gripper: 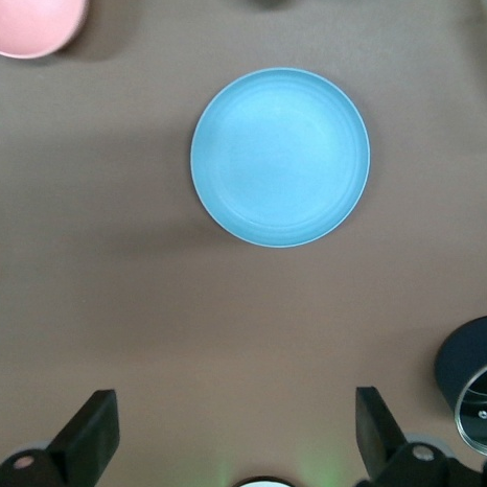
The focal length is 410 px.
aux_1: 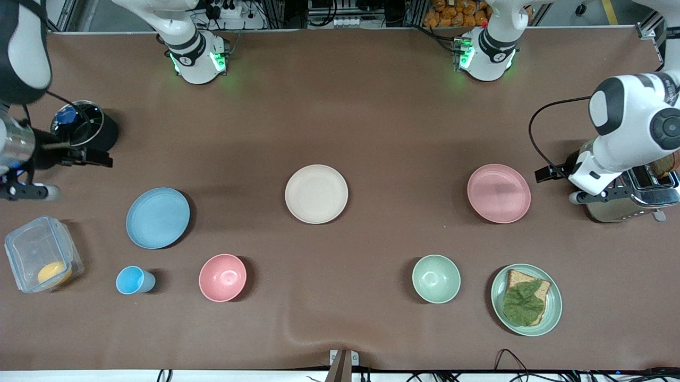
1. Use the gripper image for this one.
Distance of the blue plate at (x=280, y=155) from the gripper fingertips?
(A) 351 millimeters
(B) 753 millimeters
A
